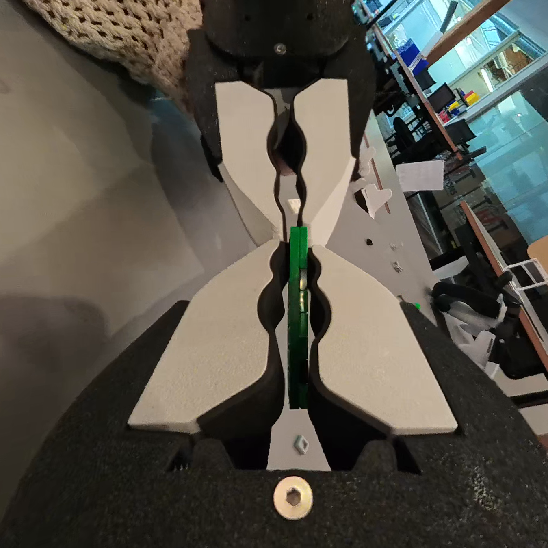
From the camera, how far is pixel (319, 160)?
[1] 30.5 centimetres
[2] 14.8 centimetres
2
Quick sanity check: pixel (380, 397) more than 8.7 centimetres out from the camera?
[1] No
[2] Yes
1
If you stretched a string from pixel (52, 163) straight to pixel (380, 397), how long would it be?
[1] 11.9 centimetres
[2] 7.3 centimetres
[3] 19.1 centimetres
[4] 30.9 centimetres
3
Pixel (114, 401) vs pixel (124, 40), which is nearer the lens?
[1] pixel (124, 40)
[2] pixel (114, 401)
2
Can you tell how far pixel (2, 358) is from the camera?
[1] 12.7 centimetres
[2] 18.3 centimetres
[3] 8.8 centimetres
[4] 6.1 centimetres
1
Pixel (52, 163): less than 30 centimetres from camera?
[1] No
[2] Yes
2
